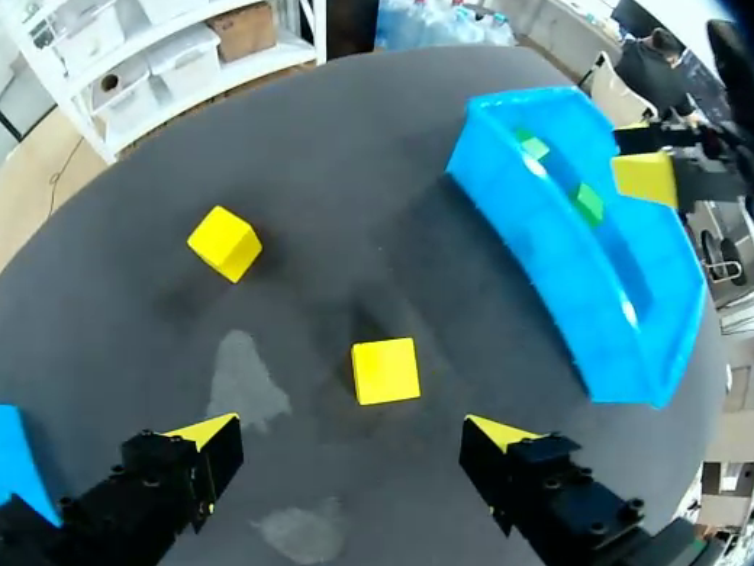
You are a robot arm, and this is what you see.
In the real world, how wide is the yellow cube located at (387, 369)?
Just about 0.031 m.
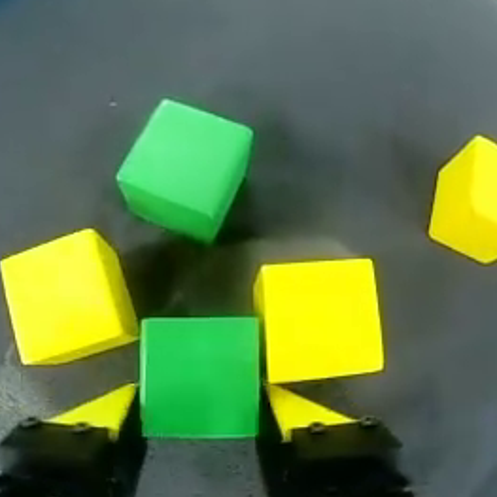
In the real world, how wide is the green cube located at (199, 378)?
Just about 0.029 m.
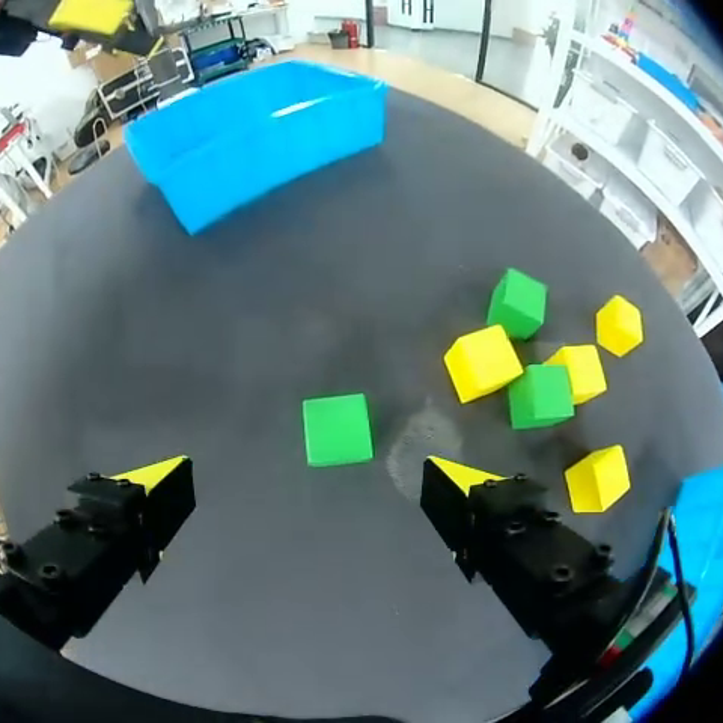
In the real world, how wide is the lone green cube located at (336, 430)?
Just about 0.028 m.
